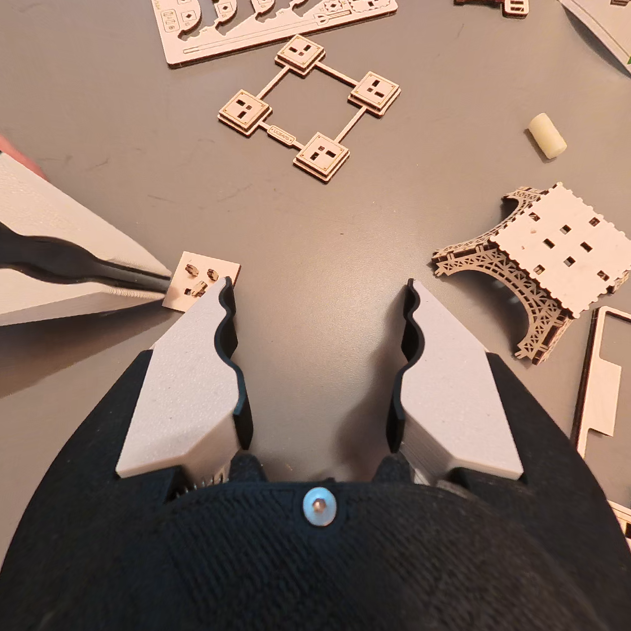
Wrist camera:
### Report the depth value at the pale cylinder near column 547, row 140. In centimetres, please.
16.3 cm

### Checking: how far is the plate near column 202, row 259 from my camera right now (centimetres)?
15.8 cm

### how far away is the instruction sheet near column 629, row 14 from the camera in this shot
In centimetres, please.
17.1 cm

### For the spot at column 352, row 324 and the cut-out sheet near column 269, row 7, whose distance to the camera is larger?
the cut-out sheet near column 269, row 7

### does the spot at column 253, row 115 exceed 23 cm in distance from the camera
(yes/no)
no

